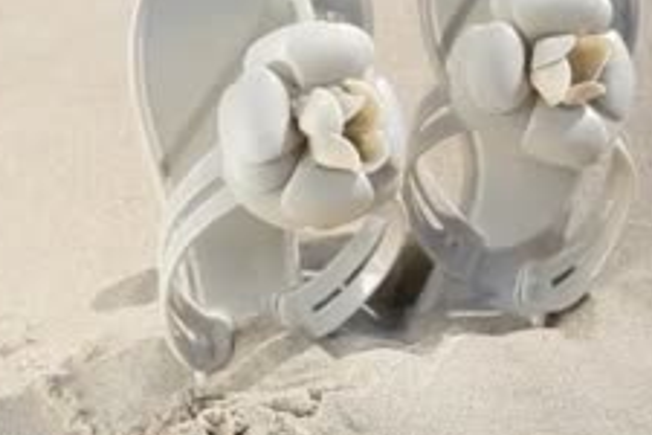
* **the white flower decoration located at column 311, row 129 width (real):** 7.4 cm
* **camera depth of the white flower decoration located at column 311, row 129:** 67.6 cm
